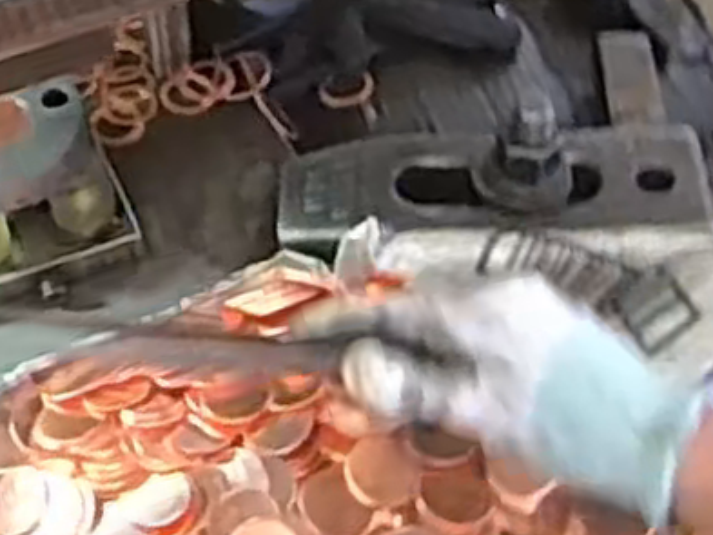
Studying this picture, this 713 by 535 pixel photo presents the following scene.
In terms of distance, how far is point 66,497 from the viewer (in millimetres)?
549

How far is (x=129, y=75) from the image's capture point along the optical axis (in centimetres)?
71.0

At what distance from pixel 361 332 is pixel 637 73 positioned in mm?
302

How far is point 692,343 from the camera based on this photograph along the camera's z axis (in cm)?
56.7

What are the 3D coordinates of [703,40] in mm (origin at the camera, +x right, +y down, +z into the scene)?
(199, -132, 783)

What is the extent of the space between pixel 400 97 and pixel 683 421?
0.334 m

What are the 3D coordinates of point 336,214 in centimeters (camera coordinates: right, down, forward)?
(-1.1, -2.5, 61.4)

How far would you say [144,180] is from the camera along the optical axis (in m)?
0.662

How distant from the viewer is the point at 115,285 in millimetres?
624

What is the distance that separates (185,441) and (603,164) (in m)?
0.233

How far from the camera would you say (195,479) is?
0.553 m

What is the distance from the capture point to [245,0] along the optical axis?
0.713m

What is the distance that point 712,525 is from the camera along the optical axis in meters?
0.442

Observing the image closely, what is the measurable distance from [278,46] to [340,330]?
0.275 m

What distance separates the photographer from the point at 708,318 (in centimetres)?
56.2

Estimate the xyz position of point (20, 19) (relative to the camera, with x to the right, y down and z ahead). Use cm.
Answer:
(-11.7, -8.6, 43.9)
